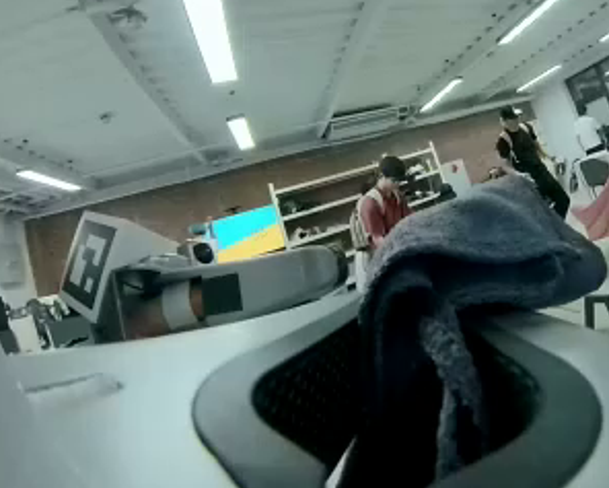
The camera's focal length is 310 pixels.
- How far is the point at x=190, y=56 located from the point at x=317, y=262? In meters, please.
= 2.99
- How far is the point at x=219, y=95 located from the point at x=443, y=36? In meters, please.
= 2.79
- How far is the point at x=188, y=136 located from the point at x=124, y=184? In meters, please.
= 1.91
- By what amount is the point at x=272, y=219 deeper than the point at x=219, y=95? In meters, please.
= 1.88
